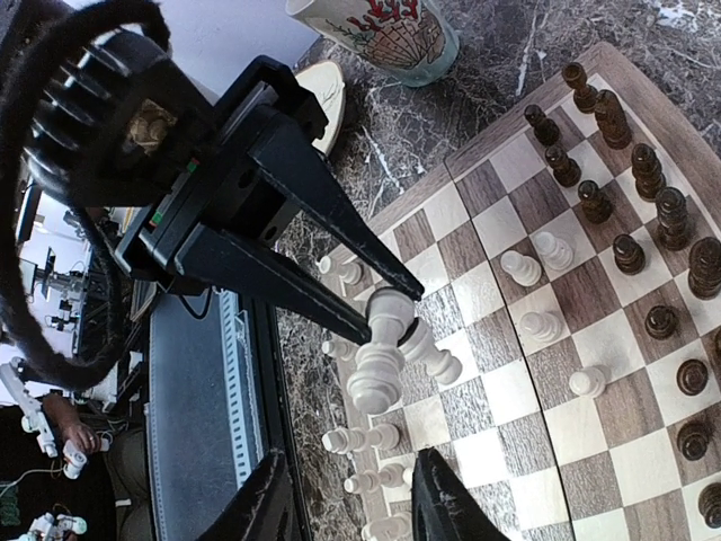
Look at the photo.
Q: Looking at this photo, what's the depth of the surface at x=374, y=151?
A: roughly 36.0 centimeters
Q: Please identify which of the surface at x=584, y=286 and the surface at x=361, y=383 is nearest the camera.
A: the surface at x=361, y=383
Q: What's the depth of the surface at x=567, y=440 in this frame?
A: roughly 15.8 centimeters
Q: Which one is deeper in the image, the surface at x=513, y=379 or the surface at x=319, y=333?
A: the surface at x=319, y=333
